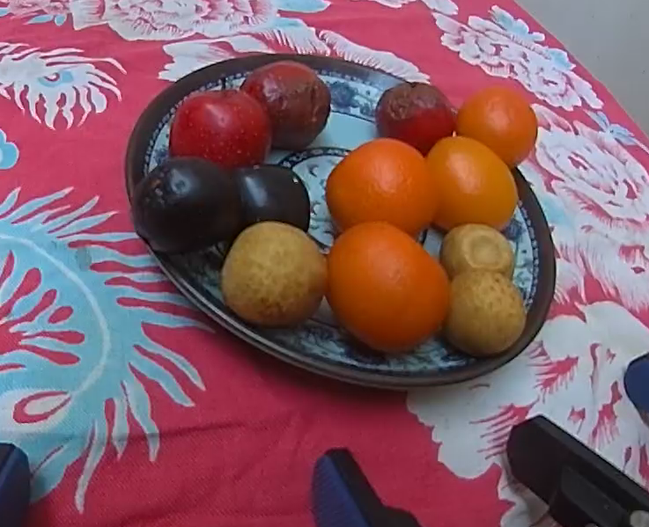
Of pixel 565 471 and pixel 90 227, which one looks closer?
pixel 565 471

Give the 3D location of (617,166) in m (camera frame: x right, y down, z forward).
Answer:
(0.176, -0.058, 0.281)

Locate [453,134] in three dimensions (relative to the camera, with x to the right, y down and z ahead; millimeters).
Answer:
(49, -47, 194)

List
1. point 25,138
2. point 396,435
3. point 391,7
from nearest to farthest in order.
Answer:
point 396,435 → point 25,138 → point 391,7

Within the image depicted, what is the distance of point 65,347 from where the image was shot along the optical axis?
126 millimetres

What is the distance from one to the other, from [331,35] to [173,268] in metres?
0.193

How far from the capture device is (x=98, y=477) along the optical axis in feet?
0.356

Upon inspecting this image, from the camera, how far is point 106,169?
6.71 inches

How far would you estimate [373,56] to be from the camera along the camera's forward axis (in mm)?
271

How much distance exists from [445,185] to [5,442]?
14.7 cm

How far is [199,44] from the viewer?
234 millimetres

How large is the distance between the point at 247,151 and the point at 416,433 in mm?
91

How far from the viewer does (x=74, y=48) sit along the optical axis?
0.213 m

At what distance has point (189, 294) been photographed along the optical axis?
130mm

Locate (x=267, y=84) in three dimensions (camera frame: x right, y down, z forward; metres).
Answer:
(-0.016, -0.059, 0.170)

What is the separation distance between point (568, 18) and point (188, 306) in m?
0.559

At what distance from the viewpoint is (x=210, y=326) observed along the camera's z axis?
0.470 feet

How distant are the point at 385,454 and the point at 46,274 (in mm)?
106

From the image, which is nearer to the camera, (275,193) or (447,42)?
(275,193)

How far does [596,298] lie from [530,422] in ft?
0.301

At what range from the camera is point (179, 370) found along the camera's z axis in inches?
5.19

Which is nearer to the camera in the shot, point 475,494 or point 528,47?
point 475,494

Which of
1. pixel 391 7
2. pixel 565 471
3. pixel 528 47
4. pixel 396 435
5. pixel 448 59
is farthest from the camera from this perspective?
pixel 528 47
